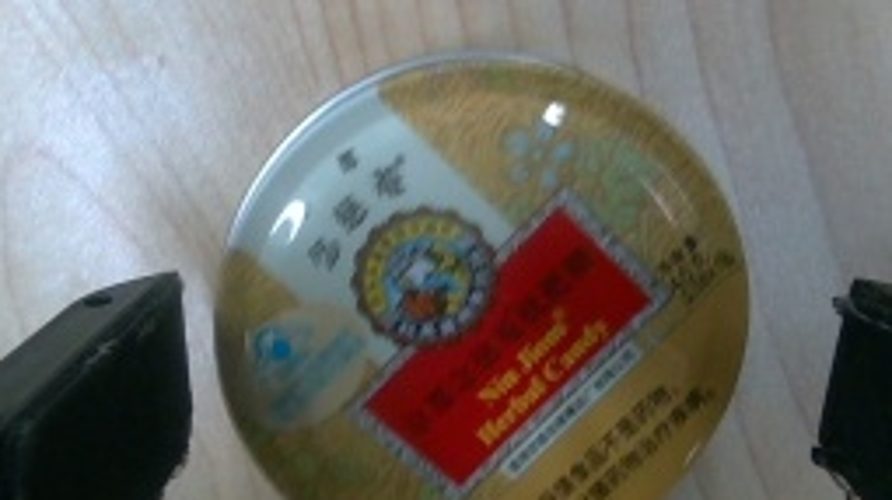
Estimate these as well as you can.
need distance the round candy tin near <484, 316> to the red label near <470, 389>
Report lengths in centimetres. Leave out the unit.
1.0

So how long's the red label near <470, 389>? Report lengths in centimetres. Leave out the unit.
3.6

